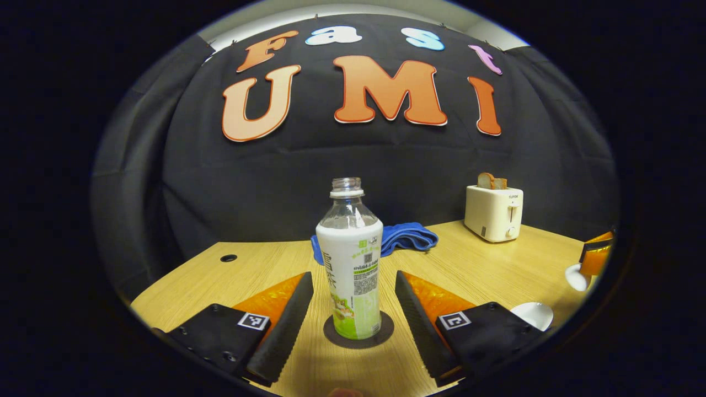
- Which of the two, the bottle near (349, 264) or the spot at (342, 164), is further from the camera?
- the spot at (342, 164)
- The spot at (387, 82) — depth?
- 43.6 centimetres
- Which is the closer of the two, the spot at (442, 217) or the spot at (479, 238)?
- the spot at (479, 238)
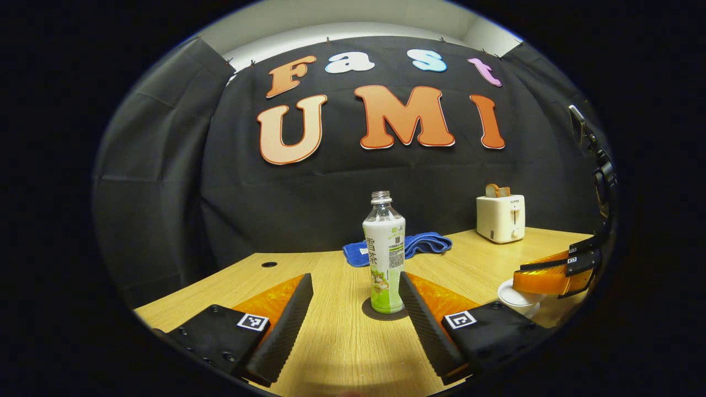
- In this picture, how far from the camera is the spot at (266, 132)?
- 60.8 centimetres
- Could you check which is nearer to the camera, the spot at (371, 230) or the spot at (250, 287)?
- the spot at (371, 230)
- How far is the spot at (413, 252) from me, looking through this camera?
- 48.8 centimetres
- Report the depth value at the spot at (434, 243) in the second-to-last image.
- 42.2 centimetres
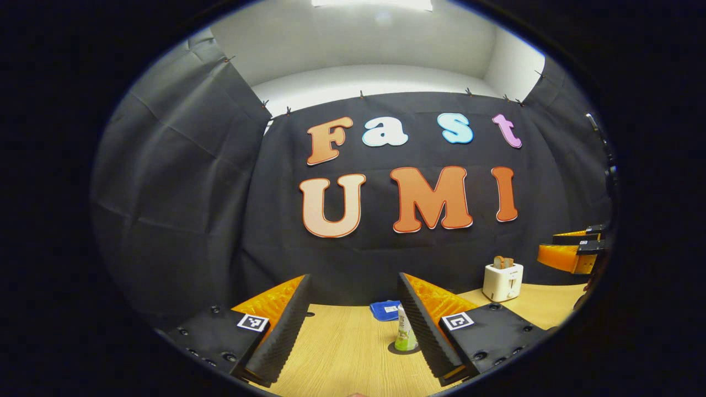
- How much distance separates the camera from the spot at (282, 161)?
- 88.5 centimetres
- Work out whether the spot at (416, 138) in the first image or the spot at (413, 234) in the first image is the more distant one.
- the spot at (416, 138) in the first image
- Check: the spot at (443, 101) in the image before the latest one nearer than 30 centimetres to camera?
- no
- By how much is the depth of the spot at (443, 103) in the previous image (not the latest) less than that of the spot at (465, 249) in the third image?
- 8.6 centimetres
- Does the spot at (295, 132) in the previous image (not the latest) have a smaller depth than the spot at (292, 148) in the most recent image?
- yes
